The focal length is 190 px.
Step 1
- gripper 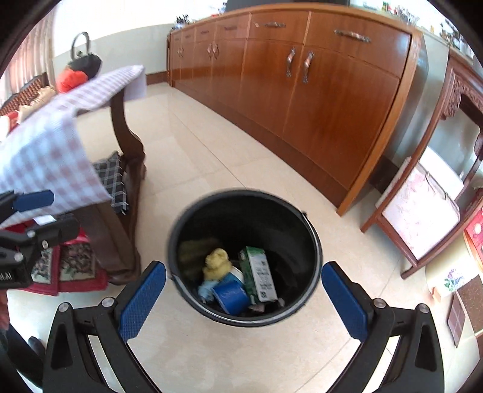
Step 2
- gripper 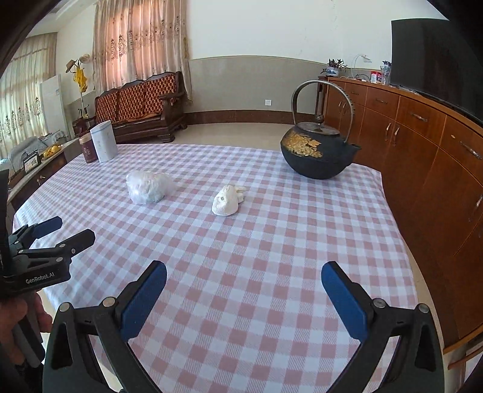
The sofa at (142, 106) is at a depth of 198.5cm.
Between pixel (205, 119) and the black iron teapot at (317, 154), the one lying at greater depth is pixel (205, 119).
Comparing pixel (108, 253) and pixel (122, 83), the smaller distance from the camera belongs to pixel (108, 253).
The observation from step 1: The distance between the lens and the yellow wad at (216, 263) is 41.1cm.
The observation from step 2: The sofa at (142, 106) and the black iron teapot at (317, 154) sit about 262.7cm from each other.
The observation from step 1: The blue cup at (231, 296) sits 32.6cm from the camera.
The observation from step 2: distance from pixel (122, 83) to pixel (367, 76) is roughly 319.1cm
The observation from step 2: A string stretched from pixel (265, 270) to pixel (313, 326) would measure 8.3cm.
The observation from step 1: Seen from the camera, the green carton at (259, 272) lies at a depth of 38.7cm.
